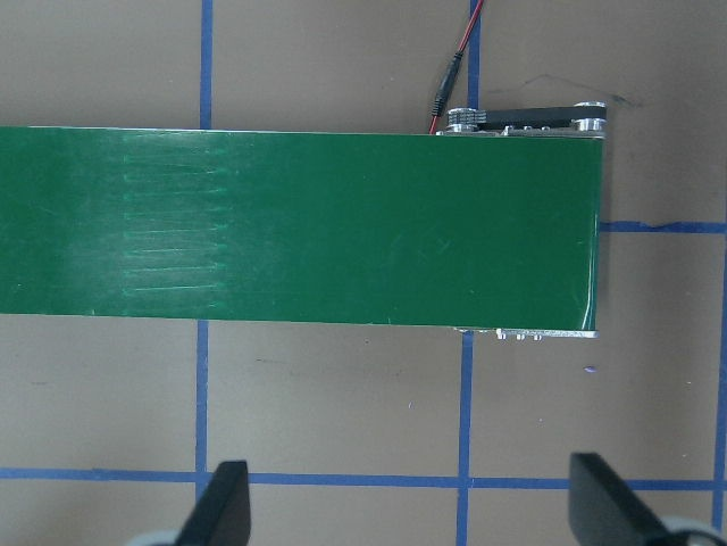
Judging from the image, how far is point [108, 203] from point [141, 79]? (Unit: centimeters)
That's roughly 13.4 cm.
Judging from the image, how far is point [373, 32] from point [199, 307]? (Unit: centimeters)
That's roughly 28.6 cm.
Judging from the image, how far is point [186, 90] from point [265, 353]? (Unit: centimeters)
That's roughly 25.0 cm.
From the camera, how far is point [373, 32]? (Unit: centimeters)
Maybe 47.3 cm.
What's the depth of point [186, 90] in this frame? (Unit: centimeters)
47.6 cm from the camera.
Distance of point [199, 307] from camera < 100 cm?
Yes.
